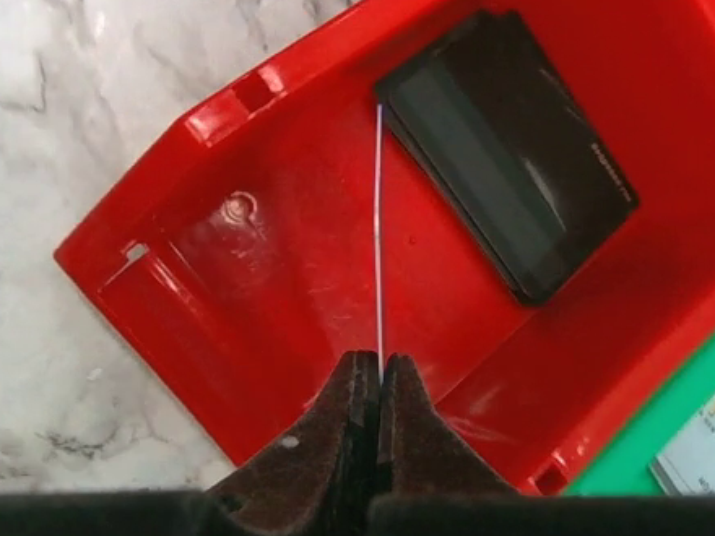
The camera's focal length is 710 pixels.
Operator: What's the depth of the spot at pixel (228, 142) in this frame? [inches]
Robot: 5.9 in.
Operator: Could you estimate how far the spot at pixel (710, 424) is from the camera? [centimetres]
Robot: 25.5 cm.
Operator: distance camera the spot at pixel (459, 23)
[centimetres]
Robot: 23.7 cm.
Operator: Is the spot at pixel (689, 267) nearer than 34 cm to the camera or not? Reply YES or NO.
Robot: YES.
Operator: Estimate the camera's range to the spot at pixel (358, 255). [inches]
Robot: 9.2 in.
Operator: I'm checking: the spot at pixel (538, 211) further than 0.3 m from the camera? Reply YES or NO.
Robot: NO.
